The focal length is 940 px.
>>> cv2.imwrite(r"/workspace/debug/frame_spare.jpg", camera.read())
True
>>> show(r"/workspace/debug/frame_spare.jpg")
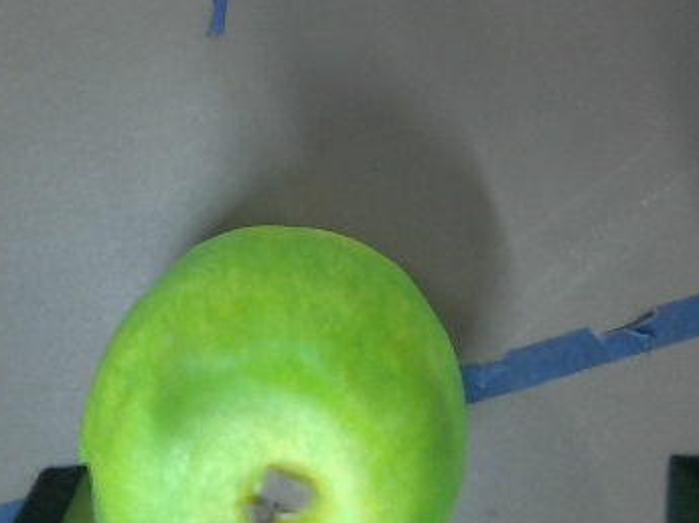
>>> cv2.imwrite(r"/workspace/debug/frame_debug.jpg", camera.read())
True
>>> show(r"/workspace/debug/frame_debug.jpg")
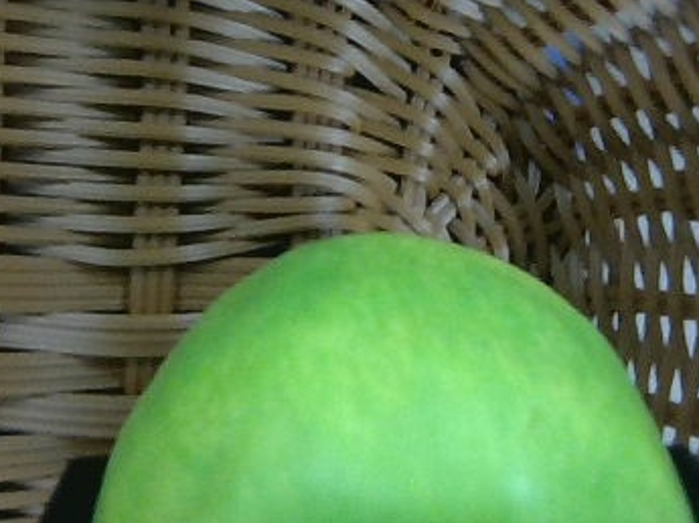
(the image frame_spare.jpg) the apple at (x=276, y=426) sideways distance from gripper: left: 1.7cm
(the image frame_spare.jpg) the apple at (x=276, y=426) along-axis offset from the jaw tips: 0.5cm
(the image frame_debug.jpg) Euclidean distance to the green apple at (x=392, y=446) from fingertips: 5.1cm
